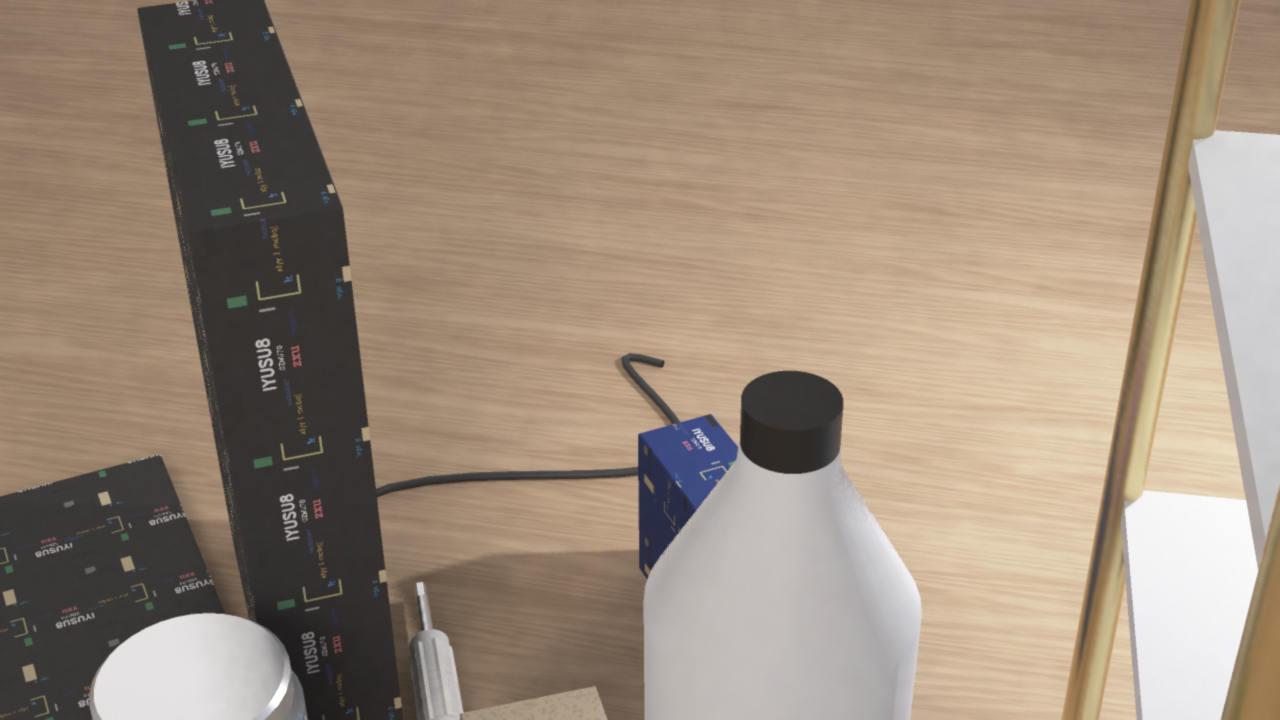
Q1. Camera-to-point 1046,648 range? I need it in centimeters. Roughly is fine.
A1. Looks like 88 cm.

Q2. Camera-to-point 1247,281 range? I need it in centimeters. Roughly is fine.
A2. Looks like 54 cm.

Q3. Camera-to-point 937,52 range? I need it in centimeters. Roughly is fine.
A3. Looks like 144 cm.

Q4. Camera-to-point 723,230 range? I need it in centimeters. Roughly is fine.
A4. Looks like 121 cm.

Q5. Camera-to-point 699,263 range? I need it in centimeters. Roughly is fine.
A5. Looks like 118 cm.

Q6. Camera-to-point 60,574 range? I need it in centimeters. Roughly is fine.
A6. Looks like 91 cm.

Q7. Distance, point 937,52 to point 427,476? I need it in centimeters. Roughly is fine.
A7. About 66 cm.

